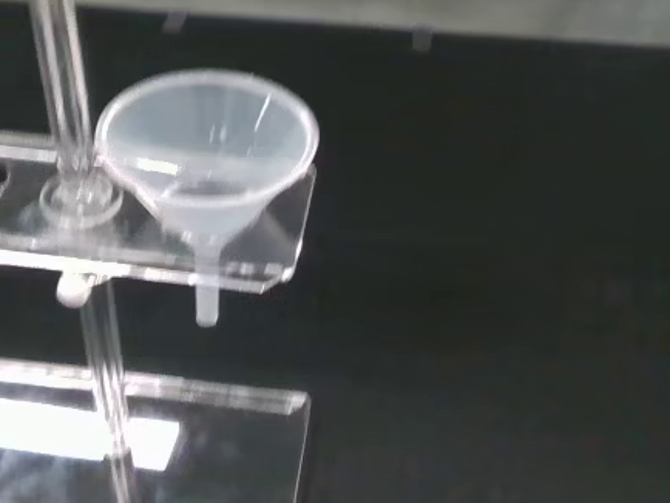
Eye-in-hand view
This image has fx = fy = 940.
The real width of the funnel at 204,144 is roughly 74 mm.
